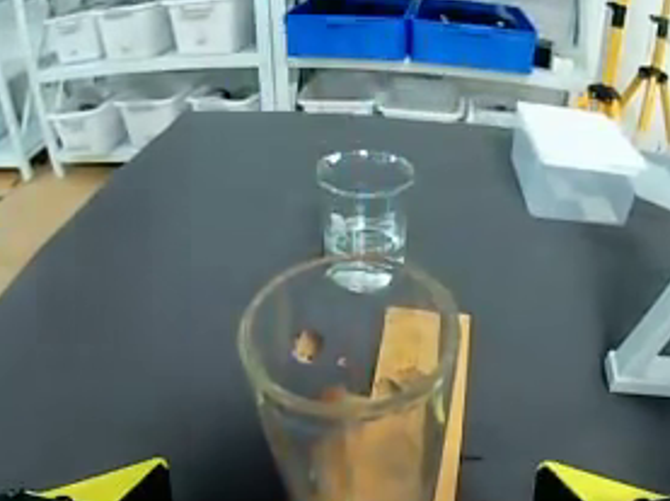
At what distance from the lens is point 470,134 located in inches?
23.25

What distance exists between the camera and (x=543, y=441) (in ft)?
0.836

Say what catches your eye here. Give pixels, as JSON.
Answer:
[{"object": "test tube", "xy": [347, 390]}]

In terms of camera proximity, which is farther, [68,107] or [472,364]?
[68,107]

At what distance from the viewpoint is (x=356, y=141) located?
0.575 m

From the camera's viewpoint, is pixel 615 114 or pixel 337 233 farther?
pixel 615 114

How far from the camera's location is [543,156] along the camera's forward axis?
0.406 meters

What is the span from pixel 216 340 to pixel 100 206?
0.242 m

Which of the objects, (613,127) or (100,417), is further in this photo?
(613,127)

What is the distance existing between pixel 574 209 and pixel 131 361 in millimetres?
386

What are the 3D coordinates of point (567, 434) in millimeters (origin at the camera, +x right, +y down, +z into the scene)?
(133, 104, 257)

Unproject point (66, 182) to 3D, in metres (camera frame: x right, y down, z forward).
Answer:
(-1.297, -0.345, 2.219)

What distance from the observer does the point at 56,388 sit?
11.54 inches

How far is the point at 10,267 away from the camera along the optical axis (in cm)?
170.0

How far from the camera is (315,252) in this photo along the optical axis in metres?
0.404

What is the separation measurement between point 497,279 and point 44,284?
0.367 m

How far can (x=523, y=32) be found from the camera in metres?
1.473

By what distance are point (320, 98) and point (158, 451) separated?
1840 millimetres
